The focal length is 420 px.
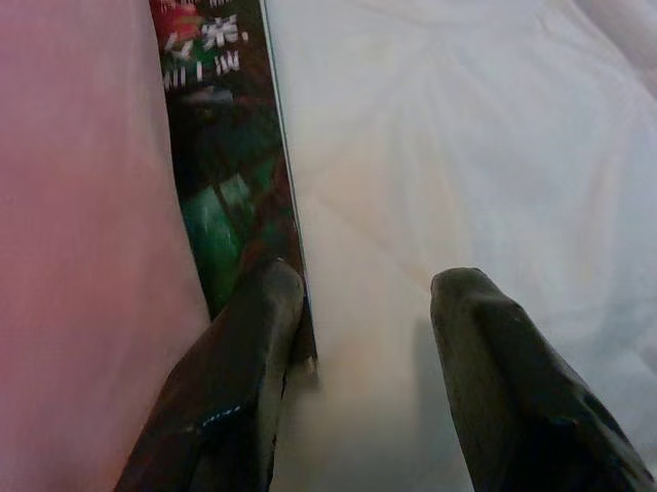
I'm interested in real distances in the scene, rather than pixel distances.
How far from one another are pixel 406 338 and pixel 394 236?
0.106 ft

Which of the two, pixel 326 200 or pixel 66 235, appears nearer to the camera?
pixel 66 235

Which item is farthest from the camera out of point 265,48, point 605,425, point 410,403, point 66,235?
point 265,48

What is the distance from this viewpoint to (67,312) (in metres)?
0.076

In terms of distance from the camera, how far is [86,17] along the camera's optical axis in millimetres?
108

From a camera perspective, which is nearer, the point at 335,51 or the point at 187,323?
the point at 187,323

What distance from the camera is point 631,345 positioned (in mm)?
125

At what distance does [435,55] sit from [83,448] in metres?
0.177

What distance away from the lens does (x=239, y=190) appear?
135 millimetres

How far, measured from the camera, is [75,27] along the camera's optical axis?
10.4cm

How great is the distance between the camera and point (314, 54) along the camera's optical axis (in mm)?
173

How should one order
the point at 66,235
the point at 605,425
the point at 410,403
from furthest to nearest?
the point at 410,403 > the point at 66,235 > the point at 605,425

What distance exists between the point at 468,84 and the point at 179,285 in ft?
0.445

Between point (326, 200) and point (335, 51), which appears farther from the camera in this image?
point (335, 51)

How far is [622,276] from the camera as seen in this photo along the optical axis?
0.420 feet

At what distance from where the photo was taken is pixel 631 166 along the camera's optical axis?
145 mm

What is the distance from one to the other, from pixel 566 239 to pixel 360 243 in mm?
66

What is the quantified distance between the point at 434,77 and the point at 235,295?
0.136 metres

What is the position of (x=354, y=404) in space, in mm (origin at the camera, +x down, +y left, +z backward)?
(42, -7, -113)

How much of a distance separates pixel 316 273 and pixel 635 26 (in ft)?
0.593

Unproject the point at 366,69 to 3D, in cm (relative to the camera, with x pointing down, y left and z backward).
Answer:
(-7.4, -1.5, -17.1)

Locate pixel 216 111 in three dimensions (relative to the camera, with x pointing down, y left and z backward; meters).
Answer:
(-0.048, 0.040, -0.146)

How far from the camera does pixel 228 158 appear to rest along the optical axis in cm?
13.9
